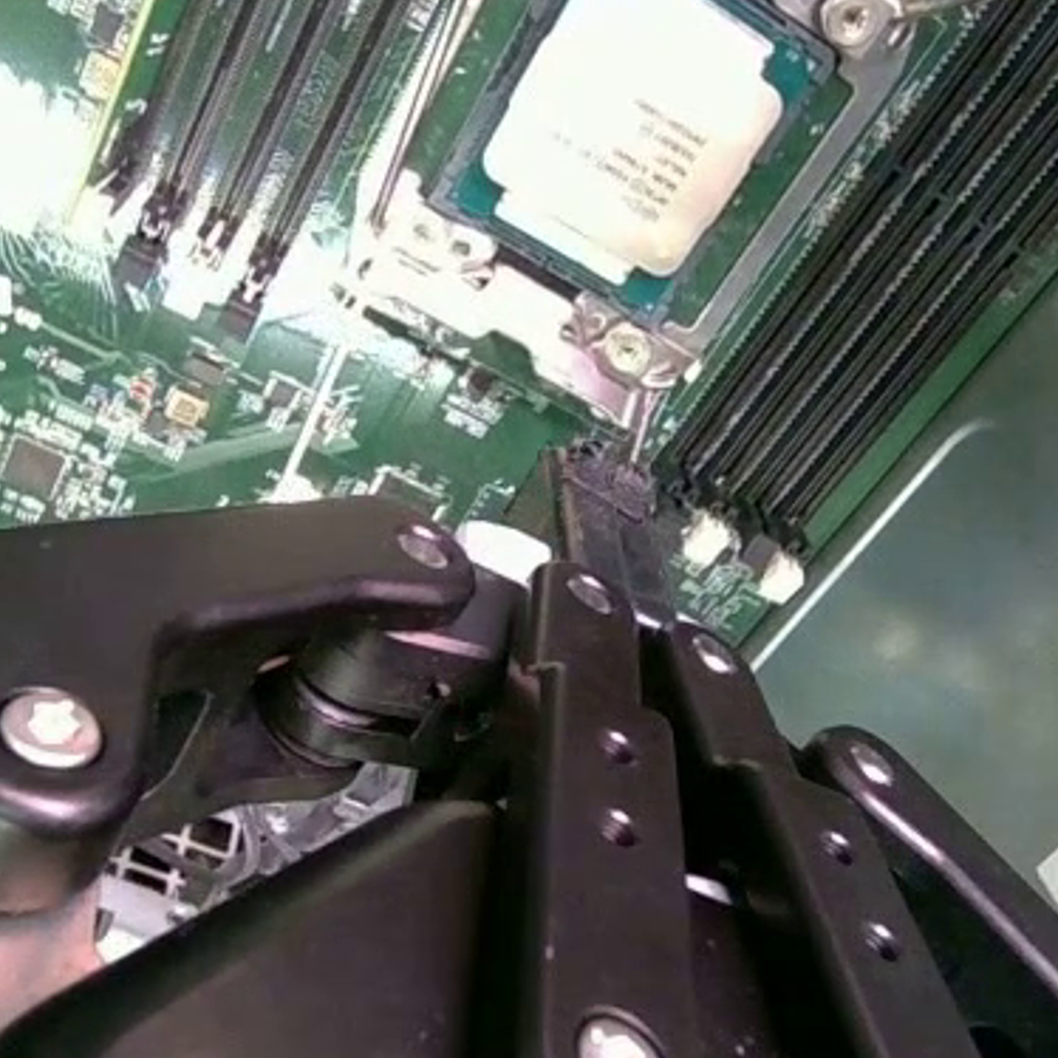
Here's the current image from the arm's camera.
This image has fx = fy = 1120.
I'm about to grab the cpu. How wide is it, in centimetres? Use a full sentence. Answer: Side to side, the width of the cpu is about 4.3 cm.
